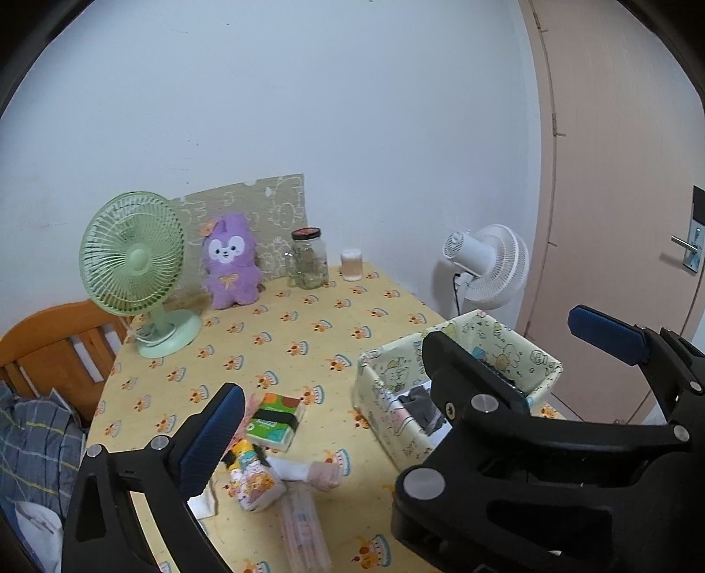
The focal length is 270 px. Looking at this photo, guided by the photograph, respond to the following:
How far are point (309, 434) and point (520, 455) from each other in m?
0.305

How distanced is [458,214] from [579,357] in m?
0.883

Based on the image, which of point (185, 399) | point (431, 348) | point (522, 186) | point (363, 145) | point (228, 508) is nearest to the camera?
point (431, 348)

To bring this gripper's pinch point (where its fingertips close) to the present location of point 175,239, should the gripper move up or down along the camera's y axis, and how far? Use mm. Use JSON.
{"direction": "up", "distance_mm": 156}

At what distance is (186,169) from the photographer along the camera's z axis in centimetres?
50.5

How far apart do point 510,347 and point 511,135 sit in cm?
100.8

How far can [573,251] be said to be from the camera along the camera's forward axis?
874 mm

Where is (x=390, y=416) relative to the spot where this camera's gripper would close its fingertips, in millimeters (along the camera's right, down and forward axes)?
(32, 64, 102)

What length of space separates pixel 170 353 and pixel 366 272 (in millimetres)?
528

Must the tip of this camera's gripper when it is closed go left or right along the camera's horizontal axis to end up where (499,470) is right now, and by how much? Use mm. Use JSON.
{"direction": "right", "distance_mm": 34}

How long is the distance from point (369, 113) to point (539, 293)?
1.098 metres

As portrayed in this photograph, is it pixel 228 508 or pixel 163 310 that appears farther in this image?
pixel 163 310

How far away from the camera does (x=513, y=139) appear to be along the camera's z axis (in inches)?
32.18

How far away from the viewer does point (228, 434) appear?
3.56 inches

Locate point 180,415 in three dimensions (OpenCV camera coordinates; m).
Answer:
(-0.262, 0.161, 0.322)

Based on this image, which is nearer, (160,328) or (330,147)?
(160,328)

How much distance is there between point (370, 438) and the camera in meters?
0.302

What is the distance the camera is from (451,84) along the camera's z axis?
0.637m

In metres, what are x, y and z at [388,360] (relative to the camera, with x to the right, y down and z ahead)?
(0.037, 0.060, 0.306)

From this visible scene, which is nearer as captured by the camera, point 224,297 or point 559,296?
point 224,297

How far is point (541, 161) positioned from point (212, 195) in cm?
127.6

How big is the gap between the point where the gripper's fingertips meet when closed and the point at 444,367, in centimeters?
5.6

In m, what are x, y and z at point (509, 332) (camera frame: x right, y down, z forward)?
(0.197, 0.031, 0.308)

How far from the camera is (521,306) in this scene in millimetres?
1235

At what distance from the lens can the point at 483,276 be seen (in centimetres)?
78.9

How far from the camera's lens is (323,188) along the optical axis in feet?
2.220

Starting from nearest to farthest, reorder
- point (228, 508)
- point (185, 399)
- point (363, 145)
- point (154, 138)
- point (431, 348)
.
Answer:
point (431, 348) → point (228, 508) → point (185, 399) → point (154, 138) → point (363, 145)
